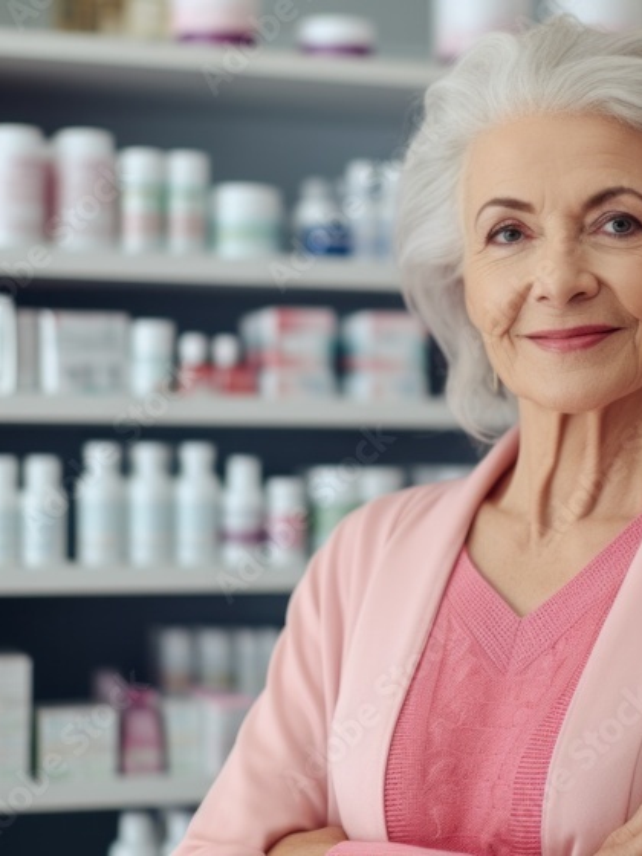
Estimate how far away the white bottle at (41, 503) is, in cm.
244.5
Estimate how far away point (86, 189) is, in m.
2.467
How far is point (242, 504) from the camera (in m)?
2.520
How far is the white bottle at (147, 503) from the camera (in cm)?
248.6
